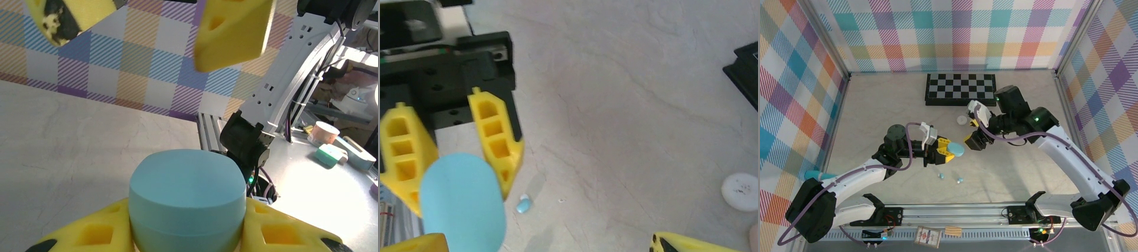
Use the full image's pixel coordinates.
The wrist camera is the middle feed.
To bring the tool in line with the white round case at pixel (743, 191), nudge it right.
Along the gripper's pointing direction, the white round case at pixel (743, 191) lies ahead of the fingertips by 202 millimeters.
